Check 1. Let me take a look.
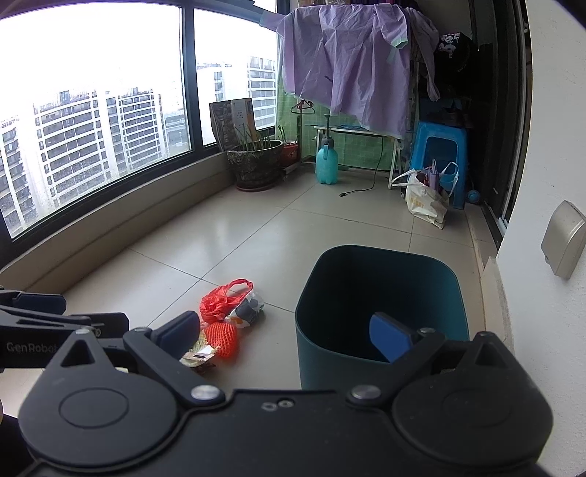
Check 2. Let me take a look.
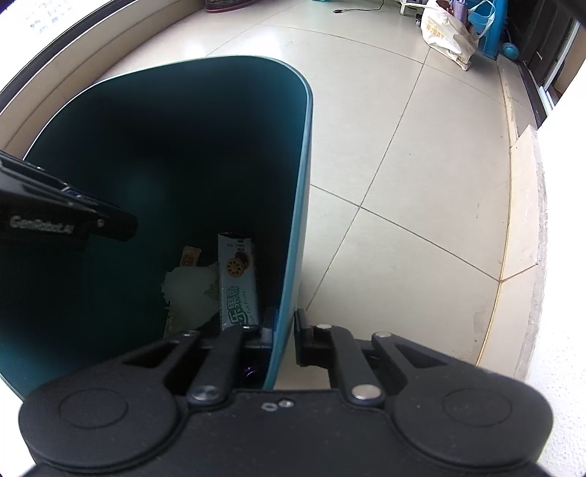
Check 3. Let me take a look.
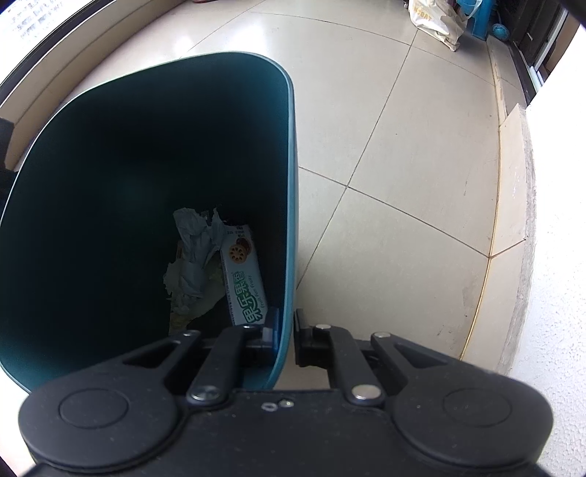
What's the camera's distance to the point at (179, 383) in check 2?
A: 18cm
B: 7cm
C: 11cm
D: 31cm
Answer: B
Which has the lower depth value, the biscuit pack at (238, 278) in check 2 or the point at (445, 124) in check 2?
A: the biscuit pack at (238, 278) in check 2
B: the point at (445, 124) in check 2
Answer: A
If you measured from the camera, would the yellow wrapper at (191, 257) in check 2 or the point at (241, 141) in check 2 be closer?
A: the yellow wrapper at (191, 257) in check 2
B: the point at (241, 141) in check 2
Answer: B
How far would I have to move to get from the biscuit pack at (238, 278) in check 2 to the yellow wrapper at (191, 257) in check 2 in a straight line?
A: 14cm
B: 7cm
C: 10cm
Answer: B
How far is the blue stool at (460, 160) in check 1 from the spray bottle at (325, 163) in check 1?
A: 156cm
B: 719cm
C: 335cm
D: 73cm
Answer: D
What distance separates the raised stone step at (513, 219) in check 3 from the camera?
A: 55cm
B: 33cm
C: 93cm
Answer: B
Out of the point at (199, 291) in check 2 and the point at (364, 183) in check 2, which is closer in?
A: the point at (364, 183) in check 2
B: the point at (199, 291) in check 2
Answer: B
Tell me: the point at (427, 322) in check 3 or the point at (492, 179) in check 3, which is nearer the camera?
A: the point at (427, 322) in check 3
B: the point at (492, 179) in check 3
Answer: A
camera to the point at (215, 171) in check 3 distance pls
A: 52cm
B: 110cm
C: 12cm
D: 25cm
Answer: D
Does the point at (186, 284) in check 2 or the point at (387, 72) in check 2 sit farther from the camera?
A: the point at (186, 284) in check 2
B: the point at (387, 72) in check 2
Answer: B
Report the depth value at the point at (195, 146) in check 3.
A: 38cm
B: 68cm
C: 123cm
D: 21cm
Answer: D
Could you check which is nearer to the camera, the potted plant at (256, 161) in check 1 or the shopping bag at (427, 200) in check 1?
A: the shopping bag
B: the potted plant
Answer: A
